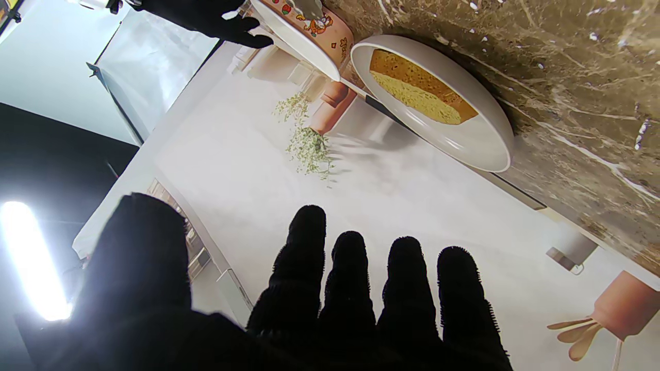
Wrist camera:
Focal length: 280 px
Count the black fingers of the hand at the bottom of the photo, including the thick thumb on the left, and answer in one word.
Five
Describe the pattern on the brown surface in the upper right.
It has a marble-like pattern with pale veins and white flecks.
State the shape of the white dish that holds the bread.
Rounded oval
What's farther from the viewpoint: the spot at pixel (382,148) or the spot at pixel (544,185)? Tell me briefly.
Probably the spot at pixel (382,148).
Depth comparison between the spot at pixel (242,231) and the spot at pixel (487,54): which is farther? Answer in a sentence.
The spot at pixel (242,231) is the farther one.
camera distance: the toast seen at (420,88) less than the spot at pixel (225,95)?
yes
